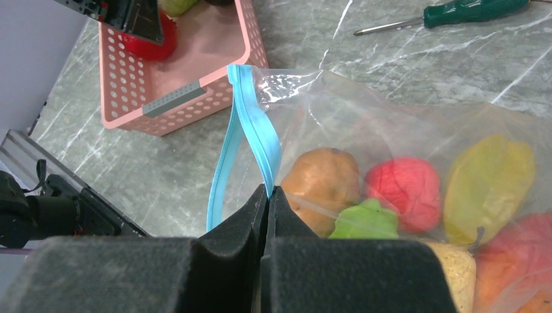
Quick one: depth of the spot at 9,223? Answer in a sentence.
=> It's 0.335 m away.
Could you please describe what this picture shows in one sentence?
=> A black gripper is over a grey marbled surface, next to a clear bag with a blue strip along its opening that holds colourful fruit- and vegetable-like items, with a pink basket and a green-handled screwdriver nearby.
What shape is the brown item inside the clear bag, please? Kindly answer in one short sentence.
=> It is rounded and lumpy, much like a potato.
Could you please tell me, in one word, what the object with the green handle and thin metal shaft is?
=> Screwdriver
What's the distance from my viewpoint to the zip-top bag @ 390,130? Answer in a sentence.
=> I'd estimate 0.291 m.
